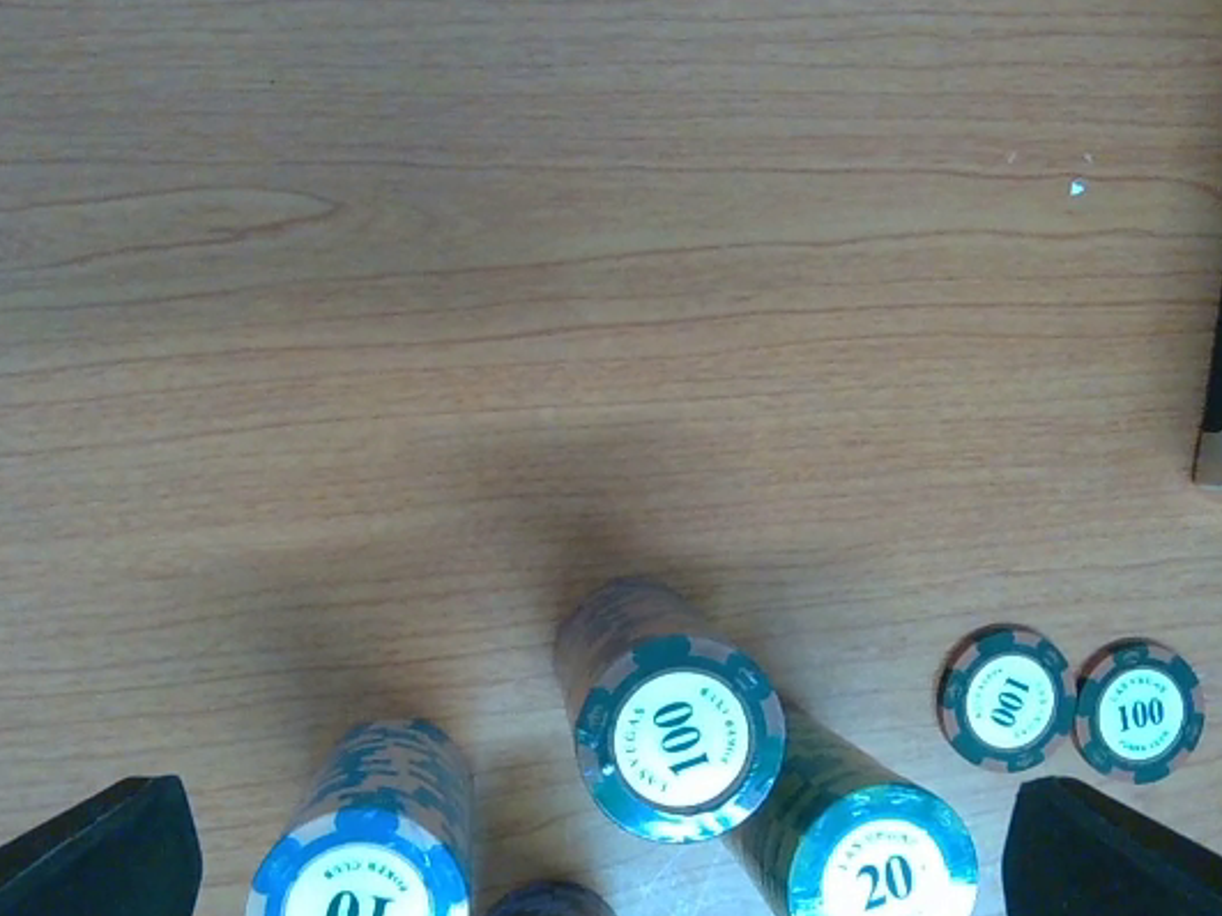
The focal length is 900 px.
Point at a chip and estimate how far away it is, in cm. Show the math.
Location: (360, 896)
Endpoints: (256, 872), (468, 872)
Apparent span = 468 − 256 = 212 px
Physical span ≈ 3.8 cm
Depth = focal length × physical span / apparent span = 900 × 3.8 / 212 = 16.1 cm
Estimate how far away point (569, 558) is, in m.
0.23
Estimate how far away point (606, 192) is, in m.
0.23
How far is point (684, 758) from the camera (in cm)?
16.9
